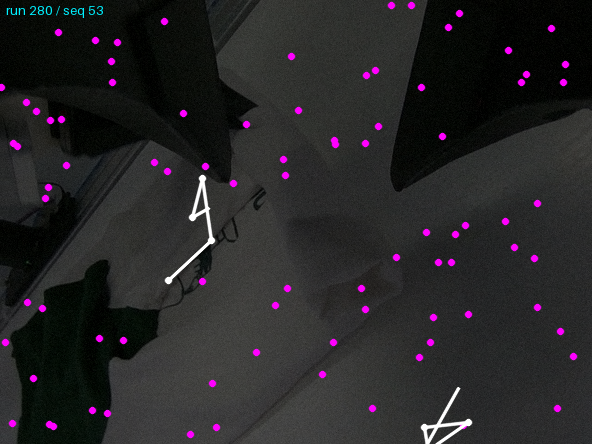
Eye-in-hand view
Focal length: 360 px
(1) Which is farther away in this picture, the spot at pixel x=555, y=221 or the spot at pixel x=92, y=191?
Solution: The spot at pixel x=92, y=191
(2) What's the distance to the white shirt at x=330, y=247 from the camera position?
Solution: 16.8 centimeters
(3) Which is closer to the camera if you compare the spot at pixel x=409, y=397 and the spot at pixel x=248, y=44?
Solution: The spot at pixel x=409, y=397
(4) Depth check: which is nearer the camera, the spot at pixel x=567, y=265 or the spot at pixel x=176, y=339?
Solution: The spot at pixel x=567, y=265
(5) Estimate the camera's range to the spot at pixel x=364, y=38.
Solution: 25.3 centimeters
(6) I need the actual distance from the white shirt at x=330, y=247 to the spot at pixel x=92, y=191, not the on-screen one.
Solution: 43.0 centimeters
